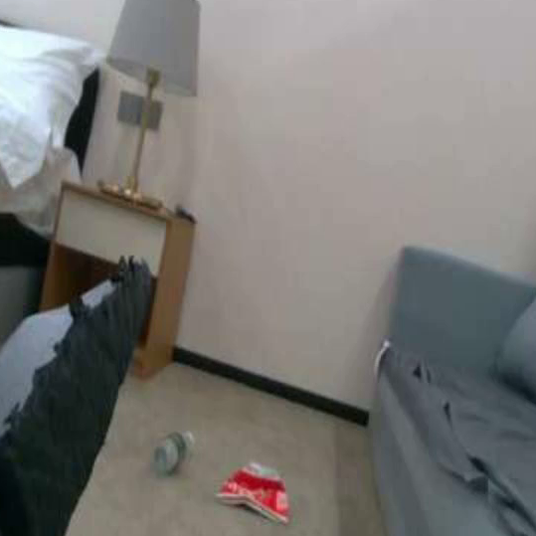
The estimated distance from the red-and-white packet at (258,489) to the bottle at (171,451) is 21.6 cm.
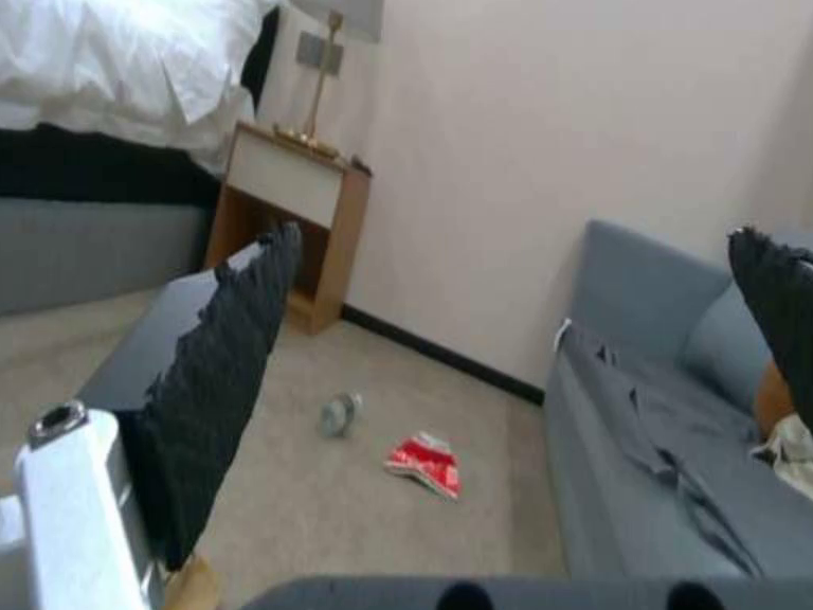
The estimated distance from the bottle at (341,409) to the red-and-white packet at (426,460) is 21.3 cm.
